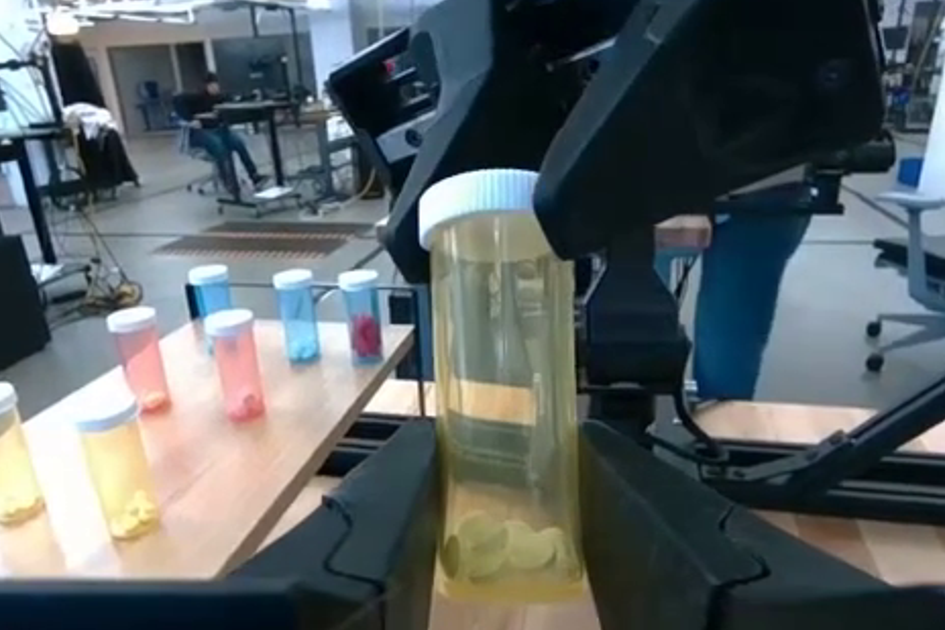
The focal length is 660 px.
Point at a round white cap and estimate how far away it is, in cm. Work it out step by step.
Location: (489, 190)
Edge pixels: (421, 218), (536, 178)
Size in pixels = √((536 - 421)² + (218 - 178)²) = 122 px
Physical size ≈ 2.0 cm
Depth = focal length · physical size / size in pixels = 660 · 2.0 / 122 = 10.8 cm
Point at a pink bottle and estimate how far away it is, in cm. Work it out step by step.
Location: (229, 325)
Edge pixels: (227, 310), (242, 421)
Size in pixels = √((242 - 227)² + (421 - 310)²) = 112 px
Physical size ≈ 6.5 cm
Depth = focal length · physical size / size in pixels = 660 · 6.5 / 112 = 38.3 cm
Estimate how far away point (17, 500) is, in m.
0.302
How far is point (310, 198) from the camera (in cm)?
534.0
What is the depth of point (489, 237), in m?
0.103
